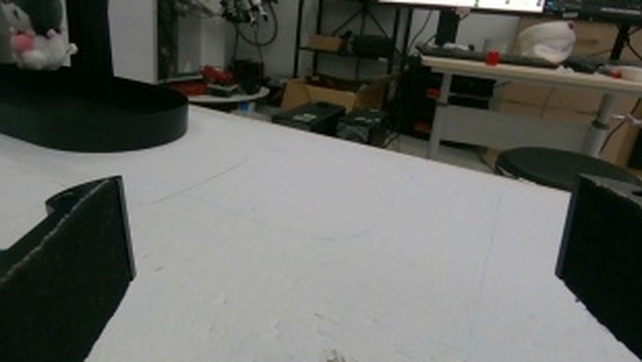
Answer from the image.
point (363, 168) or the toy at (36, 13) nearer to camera Point (363, 168).
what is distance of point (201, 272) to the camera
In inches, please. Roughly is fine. 9 inches.
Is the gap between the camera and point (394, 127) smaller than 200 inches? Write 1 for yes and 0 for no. 1
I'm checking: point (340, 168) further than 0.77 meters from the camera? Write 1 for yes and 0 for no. 0
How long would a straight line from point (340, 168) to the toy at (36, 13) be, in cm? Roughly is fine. 38 centimeters.
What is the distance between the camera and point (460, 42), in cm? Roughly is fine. 318 centimeters.
